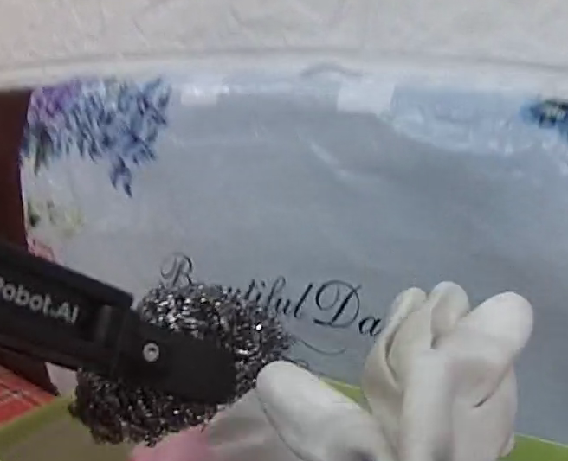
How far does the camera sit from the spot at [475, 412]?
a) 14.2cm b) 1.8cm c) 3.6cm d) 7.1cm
a) 14.2cm
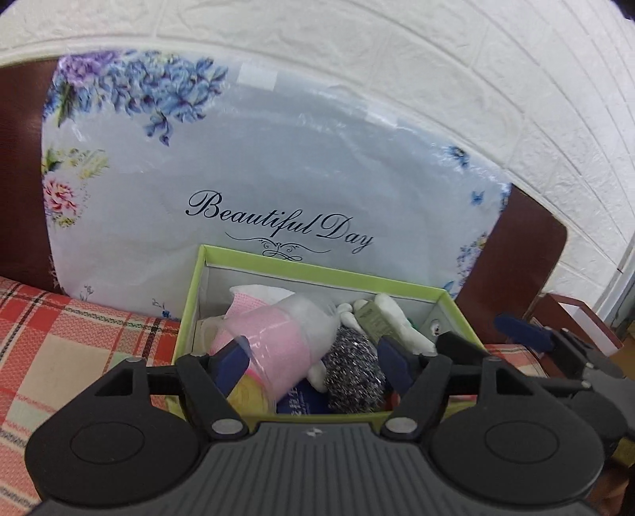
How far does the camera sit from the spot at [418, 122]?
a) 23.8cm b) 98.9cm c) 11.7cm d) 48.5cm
a) 23.8cm
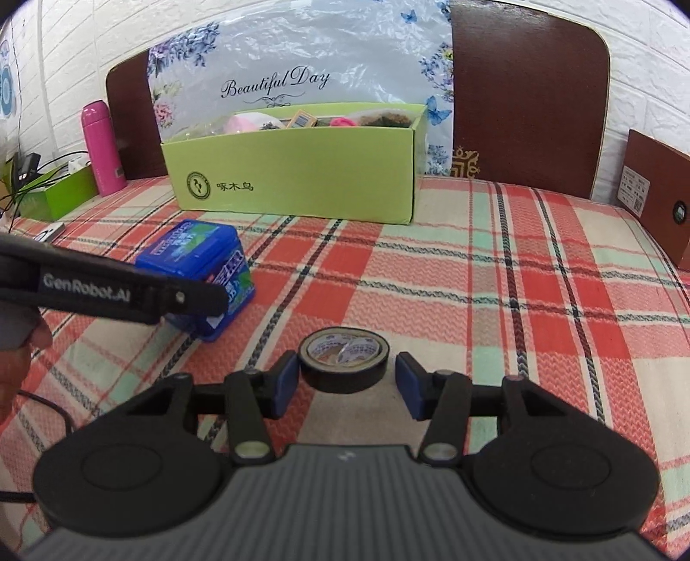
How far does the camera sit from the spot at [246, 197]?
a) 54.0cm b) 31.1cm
b) 31.1cm
